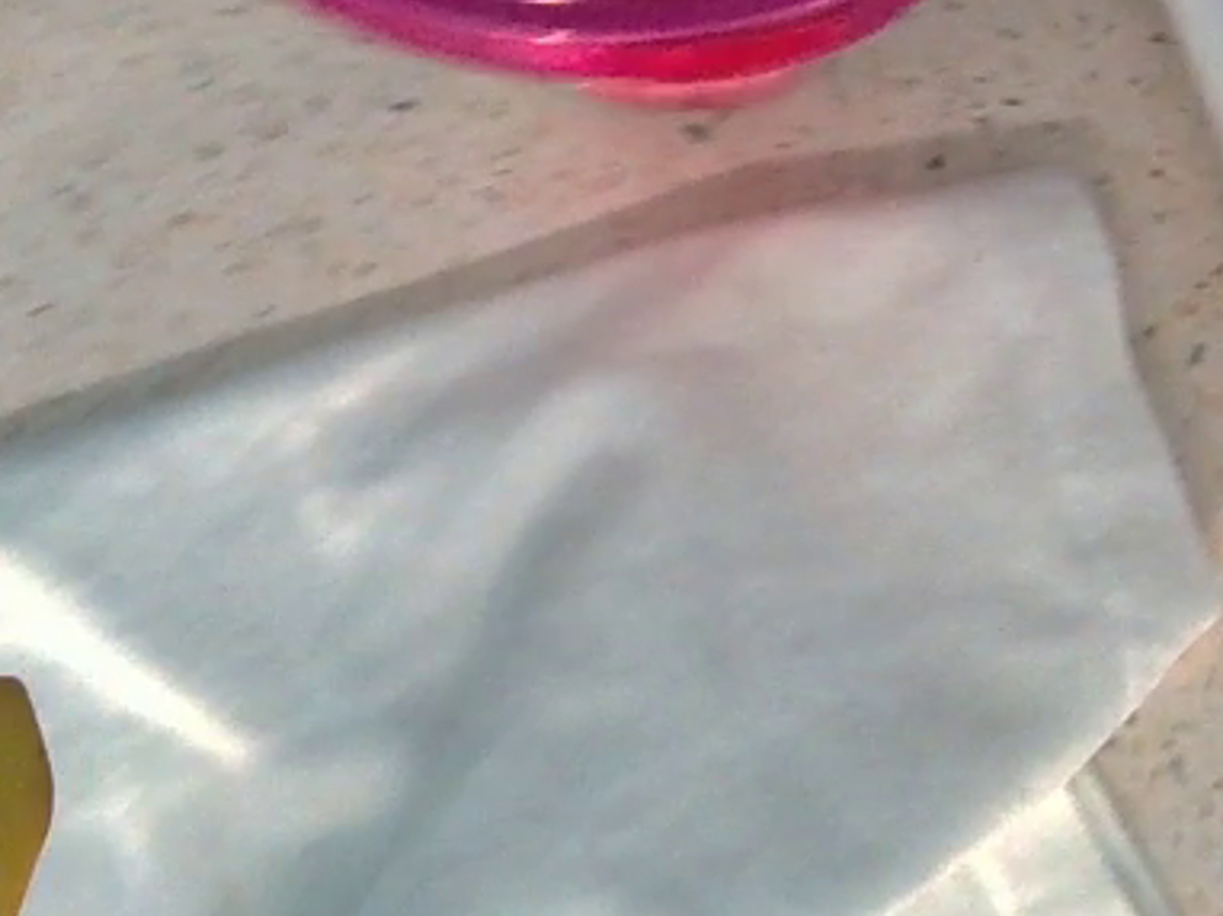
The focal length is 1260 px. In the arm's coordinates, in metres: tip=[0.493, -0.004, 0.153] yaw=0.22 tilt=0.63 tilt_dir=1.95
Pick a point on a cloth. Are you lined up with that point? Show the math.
Cloth: pixel (629, 638)
Spot straight below the gripper: (749, 588)
Gap right in the picture ≈ -0.022 m
Gap up in the picture ≈ -0.008 m
Picture right, in the arm's axes = (cos(yaw), sin(yaw)) = (cos(0.22), sin(0.22)) = (0.976, 0.218)
Picture up, in the arm's axes = (-sin(yaw), cos(yaw)) = (-0.218, 0.976)
Move = gap right × picture right + gap up × picture up = -0.022 × (0.976, 0.218) + (-0.008) × (-0.218, 0.976) = (-0.020, -0.013) m
New position = tip + move = (0.493, -0.004) + (-0.020, -0.013) = (0.473, -0.017) m
Distance to move = √((-0.020)² + (-0.013)²) = 0.024 m
Lined up (within 0.02 m)? 0.024 ≥ 0.02, so no
